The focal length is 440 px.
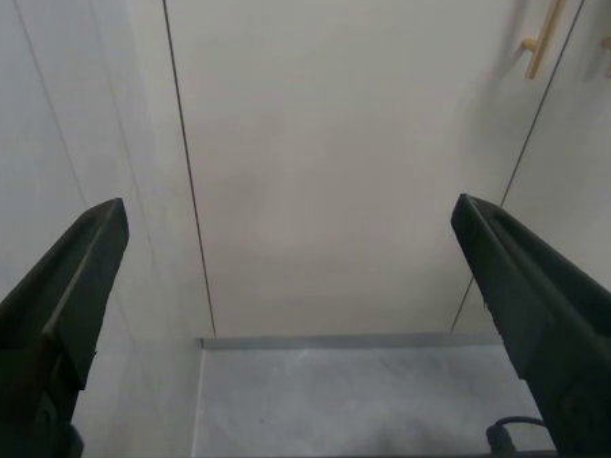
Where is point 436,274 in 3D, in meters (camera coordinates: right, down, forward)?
(0.190, 0.066, 0.667)

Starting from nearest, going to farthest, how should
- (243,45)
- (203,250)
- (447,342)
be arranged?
(243,45) < (203,250) < (447,342)

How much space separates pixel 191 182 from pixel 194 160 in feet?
0.105

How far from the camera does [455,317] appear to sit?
73.7cm

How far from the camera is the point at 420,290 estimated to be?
68.9 centimetres

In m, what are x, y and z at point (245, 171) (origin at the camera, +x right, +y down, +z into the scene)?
(-0.071, -0.068, 0.516)

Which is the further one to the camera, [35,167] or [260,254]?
[260,254]

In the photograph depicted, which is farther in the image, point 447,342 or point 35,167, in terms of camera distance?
point 447,342

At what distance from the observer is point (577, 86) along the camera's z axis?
485 millimetres

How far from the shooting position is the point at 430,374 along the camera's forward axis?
796 mm

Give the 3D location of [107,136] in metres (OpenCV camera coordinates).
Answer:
(-0.150, -0.070, 0.321)

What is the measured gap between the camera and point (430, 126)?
1.640 ft

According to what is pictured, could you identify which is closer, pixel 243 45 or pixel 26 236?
pixel 26 236

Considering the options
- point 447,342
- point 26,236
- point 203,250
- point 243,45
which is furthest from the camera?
point 447,342

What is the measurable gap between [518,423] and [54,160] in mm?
799

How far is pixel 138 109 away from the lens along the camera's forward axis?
418 millimetres

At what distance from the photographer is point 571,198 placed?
23.03 inches

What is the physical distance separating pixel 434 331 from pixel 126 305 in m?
0.552

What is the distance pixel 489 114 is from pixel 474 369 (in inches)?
19.53

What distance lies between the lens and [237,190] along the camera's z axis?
1.749 ft

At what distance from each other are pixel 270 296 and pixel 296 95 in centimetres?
32.6

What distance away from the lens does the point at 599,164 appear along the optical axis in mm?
555

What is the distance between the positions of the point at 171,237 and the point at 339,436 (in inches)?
16.51
